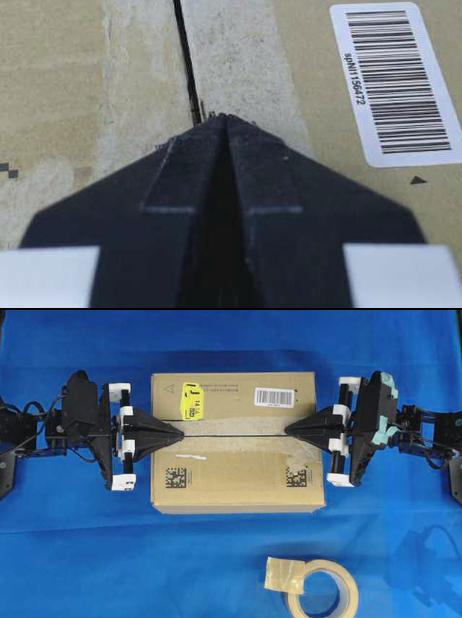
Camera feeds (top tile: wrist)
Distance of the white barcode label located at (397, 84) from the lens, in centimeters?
Approximately 16.9 centimeters.
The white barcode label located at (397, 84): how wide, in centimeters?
Approximately 2.7 centimeters.
